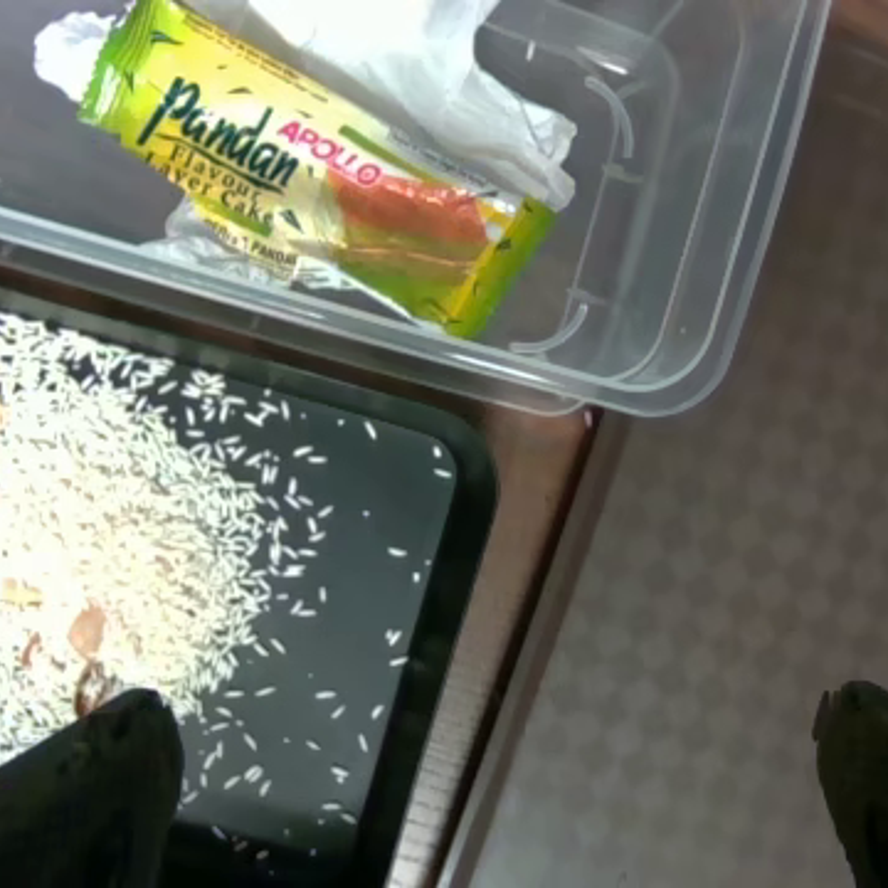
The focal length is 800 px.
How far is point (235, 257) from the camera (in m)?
0.24
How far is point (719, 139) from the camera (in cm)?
21.7
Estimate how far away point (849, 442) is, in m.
0.31
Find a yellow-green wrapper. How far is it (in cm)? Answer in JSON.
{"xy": [307, 181], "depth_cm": 24.7}
